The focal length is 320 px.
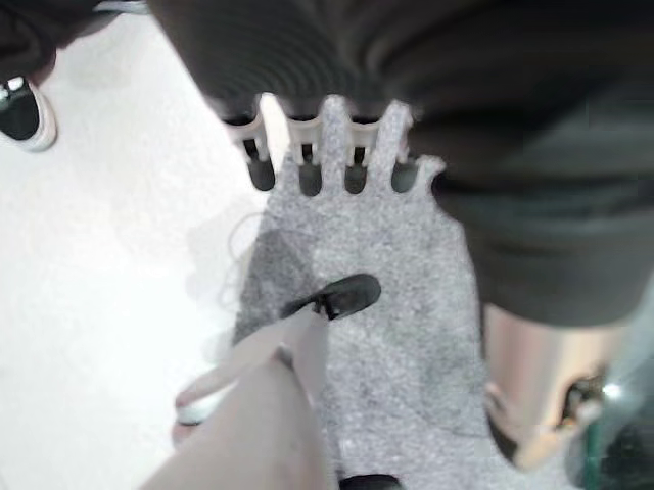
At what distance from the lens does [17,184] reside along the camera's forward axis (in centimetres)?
58.8

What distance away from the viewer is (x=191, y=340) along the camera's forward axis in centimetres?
59.8

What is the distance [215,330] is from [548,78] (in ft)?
2.042

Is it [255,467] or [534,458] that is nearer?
[534,458]

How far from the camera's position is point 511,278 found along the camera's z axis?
3.36 inches

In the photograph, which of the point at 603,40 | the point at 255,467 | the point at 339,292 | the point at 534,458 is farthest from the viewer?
the point at 339,292

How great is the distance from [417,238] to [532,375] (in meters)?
0.527

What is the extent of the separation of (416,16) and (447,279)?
0.597 metres

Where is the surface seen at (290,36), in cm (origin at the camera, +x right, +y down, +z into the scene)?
(-0.7, -3.4, 4.8)

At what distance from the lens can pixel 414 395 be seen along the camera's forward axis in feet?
1.993

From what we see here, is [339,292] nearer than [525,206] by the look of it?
No

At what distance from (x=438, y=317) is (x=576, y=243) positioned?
56.9cm

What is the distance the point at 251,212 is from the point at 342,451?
0.483 metres

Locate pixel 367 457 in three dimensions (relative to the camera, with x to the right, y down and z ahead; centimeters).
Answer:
(6.2, 36.8, 60.9)

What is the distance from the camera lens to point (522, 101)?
0.058 metres

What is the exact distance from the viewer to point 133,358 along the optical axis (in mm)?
595

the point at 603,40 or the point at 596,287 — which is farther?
the point at 596,287

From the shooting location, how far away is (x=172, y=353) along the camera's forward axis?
597 millimetres

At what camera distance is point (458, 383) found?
0.612 metres

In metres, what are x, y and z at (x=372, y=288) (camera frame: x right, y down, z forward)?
(0.071, 0.046, 0.595)

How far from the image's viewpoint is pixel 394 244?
60.8 centimetres

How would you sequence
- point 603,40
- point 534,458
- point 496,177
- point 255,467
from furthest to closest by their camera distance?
point 255,467 > point 534,458 > point 496,177 > point 603,40

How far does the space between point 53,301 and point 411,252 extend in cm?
66.7
